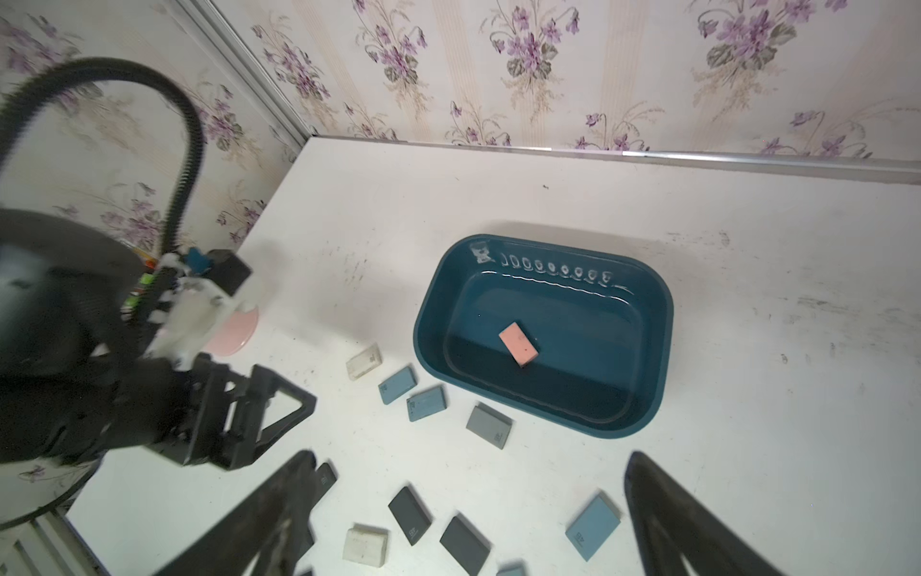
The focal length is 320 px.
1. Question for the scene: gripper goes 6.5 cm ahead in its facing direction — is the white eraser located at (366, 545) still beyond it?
Yes.
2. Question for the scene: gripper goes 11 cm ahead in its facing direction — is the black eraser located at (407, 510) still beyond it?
Yes.
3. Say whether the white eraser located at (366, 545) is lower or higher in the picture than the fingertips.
Lower.
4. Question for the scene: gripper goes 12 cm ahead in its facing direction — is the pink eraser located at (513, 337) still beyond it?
Yes.
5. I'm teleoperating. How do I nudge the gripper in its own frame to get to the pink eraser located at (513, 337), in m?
0.056 right / 0.130 down / 0.252 forward
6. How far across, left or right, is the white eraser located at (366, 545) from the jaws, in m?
0.103 left
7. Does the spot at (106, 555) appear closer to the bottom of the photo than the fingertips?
Yes.
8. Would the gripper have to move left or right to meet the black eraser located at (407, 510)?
left
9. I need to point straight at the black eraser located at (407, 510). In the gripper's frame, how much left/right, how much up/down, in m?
0.060 left / 0.260 down
